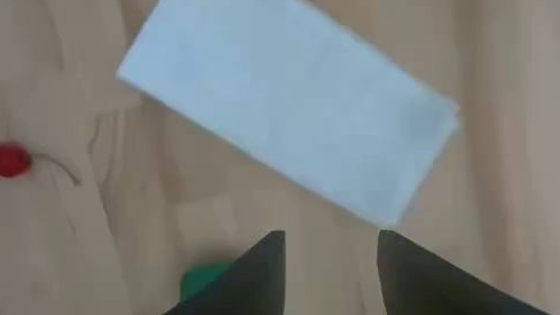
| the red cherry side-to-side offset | left by 21.0 cm |
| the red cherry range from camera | 25.1 cm |
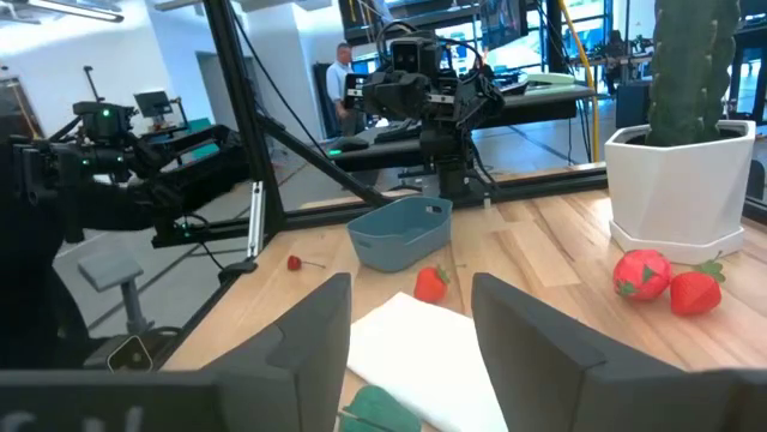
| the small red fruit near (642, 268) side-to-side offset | right by 24.0 cm |
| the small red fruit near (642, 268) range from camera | 37.0 cm |
